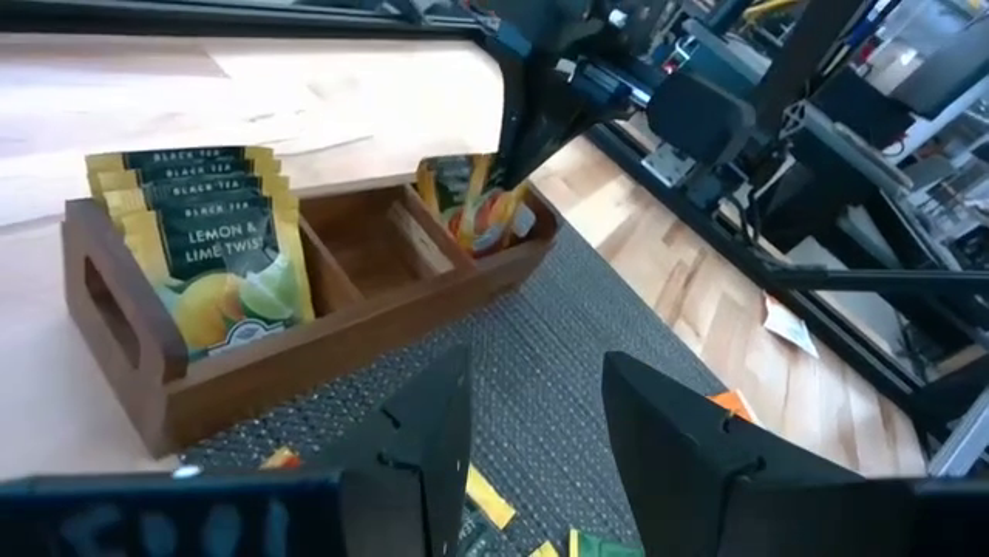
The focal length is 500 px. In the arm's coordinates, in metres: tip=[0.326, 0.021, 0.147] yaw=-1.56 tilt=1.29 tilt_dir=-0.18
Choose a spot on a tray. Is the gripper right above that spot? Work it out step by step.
Tray: pixel (334, 334)
Going straight down, the gripper lands: below the image
Offset right in the image ≈ -0.031 m
Offset up in the image ≈ 0.075 m
Image right, in the arm's axes = (cos(yaw), sin(yaw)) = (cos(-1.56), sin(-1.56)) = (0.011, -1.000)
Image up, in the arm's axes = (-sin(yaw), cos(yaw)) = (1.000, 0.011)
Move = offset right × image right + offset up × image up = -0.031 × (0.011, -1.000) + 0.075 × (1.000, 0.011) = (0.075, 0.032) m
Goal = tip + move = (0.326, 0.021) + (0.075, 0.032) = (0.401, 0.053) m
Distance to move = √(0.075² + 0.032²) = 0.082 m
Lined up (within 0.02 m)? 0.082 ≥ 0.02, so no
